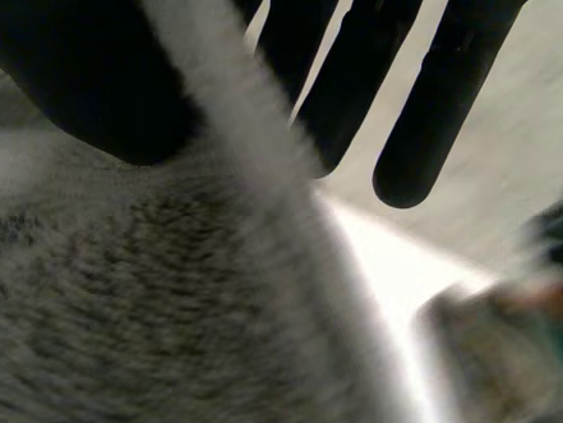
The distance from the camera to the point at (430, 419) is 11 in.
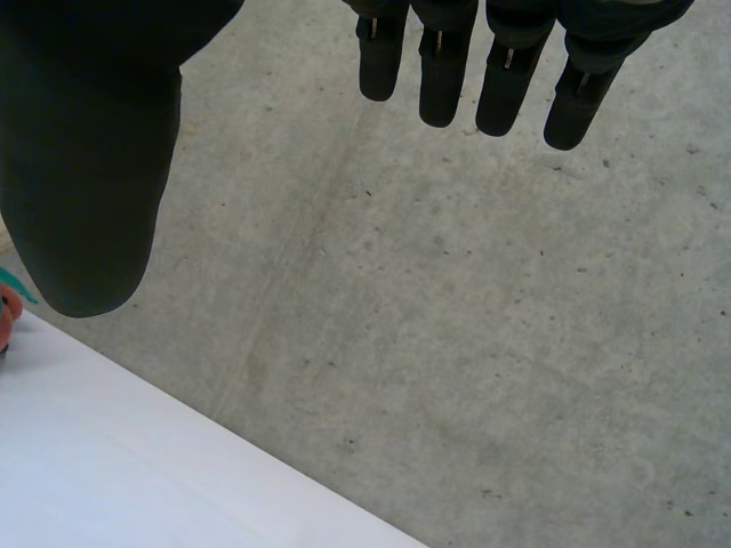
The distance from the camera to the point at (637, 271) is 24 in.
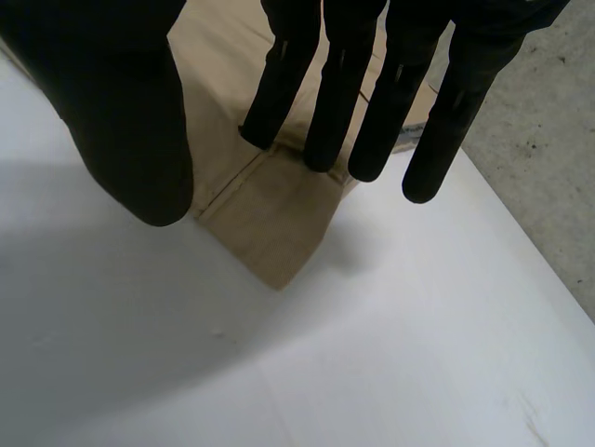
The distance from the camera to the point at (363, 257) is 7 in.
